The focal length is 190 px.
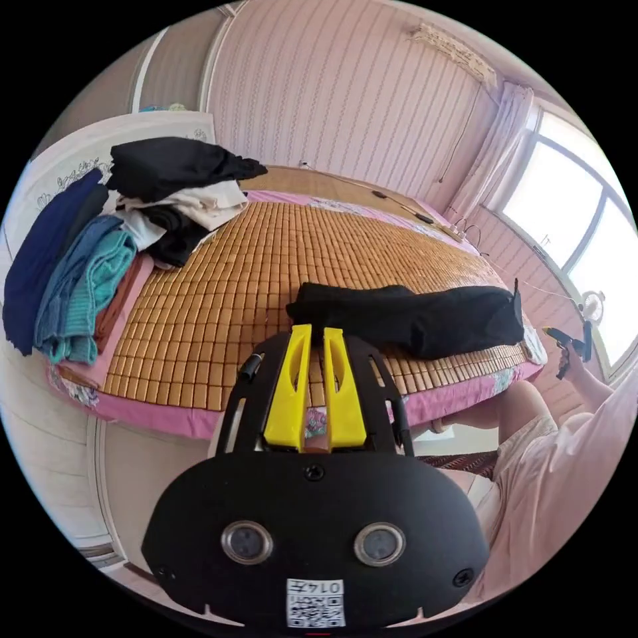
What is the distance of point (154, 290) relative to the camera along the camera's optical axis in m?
0.359

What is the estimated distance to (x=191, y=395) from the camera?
0.260 metres

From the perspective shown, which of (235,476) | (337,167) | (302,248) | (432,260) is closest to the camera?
(235,476)

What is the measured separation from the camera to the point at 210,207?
34.5 centimetres

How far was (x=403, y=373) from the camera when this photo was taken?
1.231 ft

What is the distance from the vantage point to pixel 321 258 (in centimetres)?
55.3

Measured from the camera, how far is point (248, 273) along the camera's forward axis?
1.476 ft

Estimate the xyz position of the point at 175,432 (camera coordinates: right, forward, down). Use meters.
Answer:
(-0.262, 0.241, 0.191)

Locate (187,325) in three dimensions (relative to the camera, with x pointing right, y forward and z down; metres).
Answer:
(-0.278, 0.331, -0.001)

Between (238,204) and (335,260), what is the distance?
1.093 feet

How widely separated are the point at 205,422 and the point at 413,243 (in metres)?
1.049

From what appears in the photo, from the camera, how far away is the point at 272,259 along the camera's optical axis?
0.505 meters

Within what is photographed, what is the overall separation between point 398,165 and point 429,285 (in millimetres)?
1797

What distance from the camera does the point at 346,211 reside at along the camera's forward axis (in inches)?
34.74

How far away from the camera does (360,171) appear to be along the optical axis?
1.519 meters

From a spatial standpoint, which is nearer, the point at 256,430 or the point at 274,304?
the point at 256,430

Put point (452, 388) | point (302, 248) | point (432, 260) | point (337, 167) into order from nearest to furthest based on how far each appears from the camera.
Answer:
point (452, 388), point (302, 248), point (432, 260), point (337, 167)

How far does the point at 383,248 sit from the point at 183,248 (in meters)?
0.700

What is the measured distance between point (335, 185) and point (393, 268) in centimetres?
109.5

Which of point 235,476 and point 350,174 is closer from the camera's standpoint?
point 235,476

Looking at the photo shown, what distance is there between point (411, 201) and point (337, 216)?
54.39 inches

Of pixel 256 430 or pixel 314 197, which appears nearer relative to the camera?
pixel 256 430

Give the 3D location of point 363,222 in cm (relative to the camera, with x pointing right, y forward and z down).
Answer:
(20.7, 82.0, -50.2)
